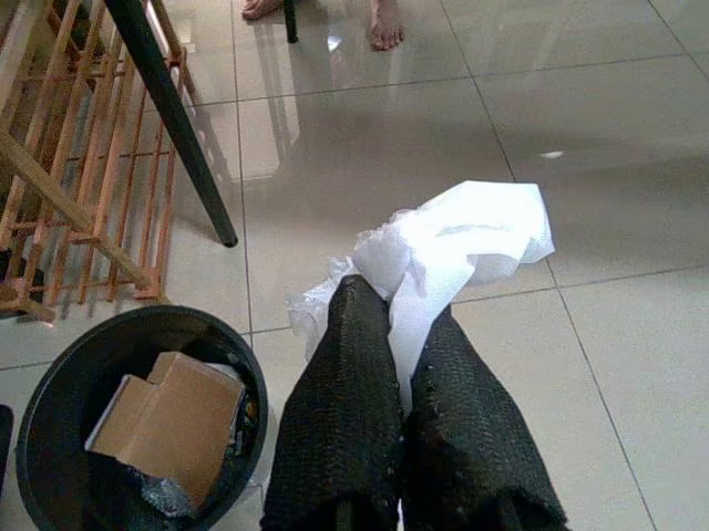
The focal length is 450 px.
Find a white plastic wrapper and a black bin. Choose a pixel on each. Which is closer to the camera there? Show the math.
White plastic wrapper: at (471, 237), depth ≈ 7.5 cm
Black bin: at (100, 486), depth ≈ 50.6 cm
Depths: 7.5 < 50.6
Closer to the camera: white plastic wrapper
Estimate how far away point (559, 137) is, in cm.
87.0
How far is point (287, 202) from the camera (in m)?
0.842
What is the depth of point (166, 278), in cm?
77.5
